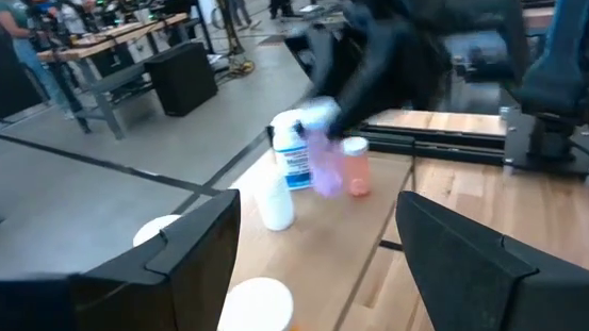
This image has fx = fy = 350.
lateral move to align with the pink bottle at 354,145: 5 cm to the right
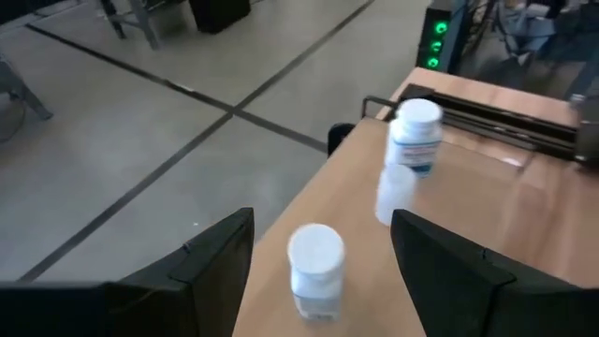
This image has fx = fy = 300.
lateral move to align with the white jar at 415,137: 10 cm to the right
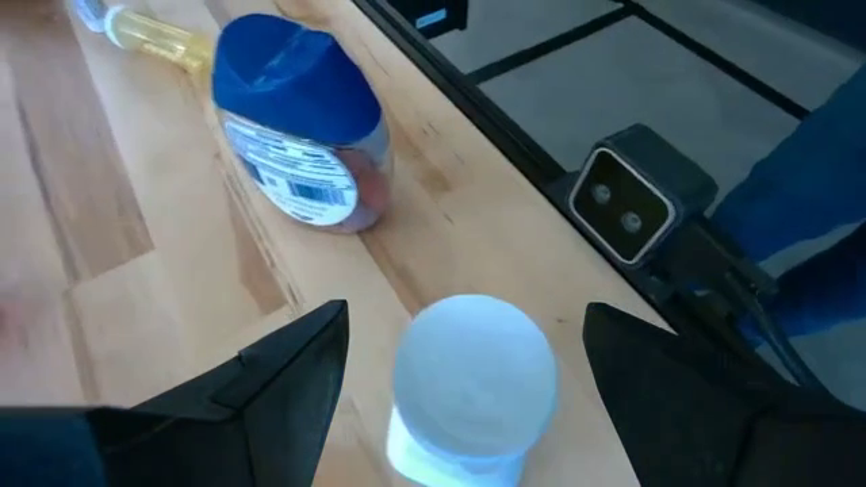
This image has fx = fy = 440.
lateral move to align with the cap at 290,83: 6 cm to the left
